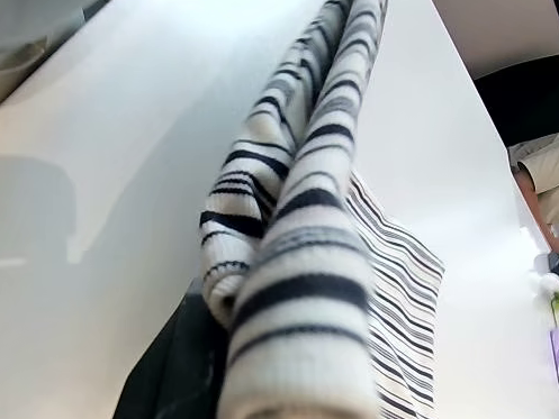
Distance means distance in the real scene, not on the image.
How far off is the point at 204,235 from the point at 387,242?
0.257m

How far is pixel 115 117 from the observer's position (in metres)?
0.170

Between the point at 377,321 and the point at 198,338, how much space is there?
0.720 feet

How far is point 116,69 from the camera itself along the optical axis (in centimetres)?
18.0

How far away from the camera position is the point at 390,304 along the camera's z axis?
0.274 meters

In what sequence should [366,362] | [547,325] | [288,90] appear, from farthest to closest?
[547,325], [288,90], [366,362]

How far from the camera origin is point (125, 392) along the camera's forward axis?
56mm

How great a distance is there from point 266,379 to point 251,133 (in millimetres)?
57

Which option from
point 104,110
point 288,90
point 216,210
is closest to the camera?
point 216,210

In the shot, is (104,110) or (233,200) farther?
(104,110)

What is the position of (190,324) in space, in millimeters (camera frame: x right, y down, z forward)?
(-17, 22, 62)

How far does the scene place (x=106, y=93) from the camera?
0.561 ft

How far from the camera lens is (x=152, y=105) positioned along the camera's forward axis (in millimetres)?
188

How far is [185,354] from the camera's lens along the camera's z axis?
5.8 centimetres

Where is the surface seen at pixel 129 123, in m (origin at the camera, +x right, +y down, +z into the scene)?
(-0.076, -0.044, 0.174)

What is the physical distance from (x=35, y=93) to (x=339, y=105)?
5.49 inches

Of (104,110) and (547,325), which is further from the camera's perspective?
(547,325)

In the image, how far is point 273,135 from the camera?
0.276ft

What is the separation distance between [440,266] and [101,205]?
1.109ft

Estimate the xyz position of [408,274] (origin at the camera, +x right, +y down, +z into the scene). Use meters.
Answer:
(0.115, 0.059, 0.312)

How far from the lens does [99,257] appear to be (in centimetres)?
13.9

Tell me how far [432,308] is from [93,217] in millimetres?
302
